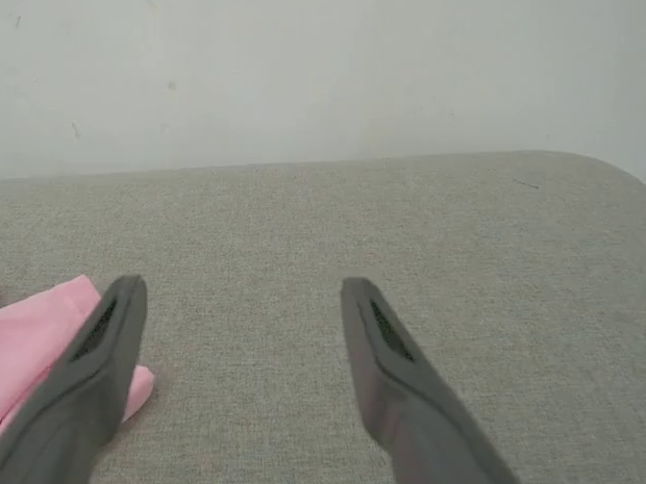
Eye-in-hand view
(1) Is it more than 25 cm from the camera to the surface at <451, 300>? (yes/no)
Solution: Yes
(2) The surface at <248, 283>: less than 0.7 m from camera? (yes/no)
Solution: Yes
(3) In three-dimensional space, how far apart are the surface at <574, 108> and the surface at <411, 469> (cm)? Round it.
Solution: The estimated distance from the surface at <411, 469> to the surface at <574, 108> is 64 cm.
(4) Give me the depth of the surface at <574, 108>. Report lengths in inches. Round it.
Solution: In camera coordinates, the surface at <574, 108> has a depth of 25 in.
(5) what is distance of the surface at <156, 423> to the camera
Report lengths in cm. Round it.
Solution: The camera sees the surface at <156, 423> at a depth of 24 cm.
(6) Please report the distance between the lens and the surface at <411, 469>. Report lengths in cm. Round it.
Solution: Measured from the camera, the surface at <411, 469> is 8 cm away.
